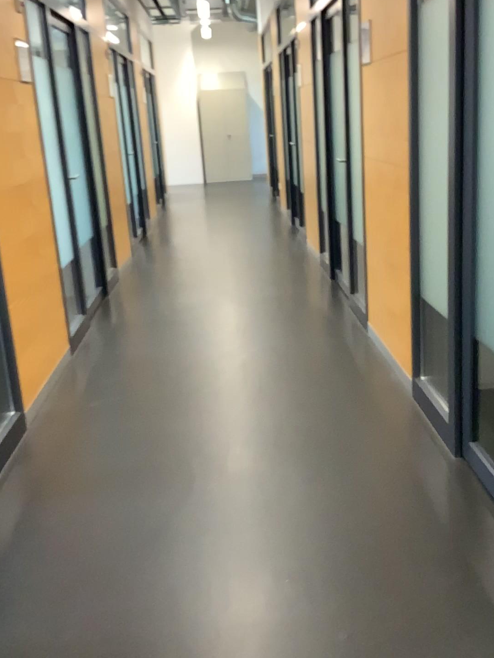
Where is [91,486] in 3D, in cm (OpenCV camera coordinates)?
(-59, 60, 287)

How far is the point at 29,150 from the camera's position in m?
3.80

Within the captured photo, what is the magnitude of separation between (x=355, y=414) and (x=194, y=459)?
788 millimetres

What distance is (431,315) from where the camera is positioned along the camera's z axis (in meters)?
3.23

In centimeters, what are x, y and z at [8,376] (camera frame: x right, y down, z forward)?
(-101, 20, 319)

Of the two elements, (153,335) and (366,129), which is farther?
(153,335)

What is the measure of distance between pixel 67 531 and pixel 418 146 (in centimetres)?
199

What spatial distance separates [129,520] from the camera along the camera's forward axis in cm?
261

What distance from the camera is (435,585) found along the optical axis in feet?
7.01

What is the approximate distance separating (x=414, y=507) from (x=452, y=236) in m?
1.00

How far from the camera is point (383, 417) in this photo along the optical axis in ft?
10.8

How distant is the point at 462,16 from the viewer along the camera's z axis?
7.74 feet

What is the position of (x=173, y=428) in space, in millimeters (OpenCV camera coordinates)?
(-327, 445, 3356)

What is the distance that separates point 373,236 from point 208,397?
3.92ft

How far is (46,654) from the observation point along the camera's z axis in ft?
6.56

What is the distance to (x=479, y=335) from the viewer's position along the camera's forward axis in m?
2.65

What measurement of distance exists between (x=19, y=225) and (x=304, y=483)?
1.86 meters

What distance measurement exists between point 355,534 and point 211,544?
47 centimetres

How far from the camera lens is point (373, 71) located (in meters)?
3.52

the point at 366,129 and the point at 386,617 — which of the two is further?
the point at 366,129

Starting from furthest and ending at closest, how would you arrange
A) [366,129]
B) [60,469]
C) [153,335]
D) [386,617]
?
[153,335]
[366,129]
[60,469]
[386,617]

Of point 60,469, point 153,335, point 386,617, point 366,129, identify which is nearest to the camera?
point 386,617
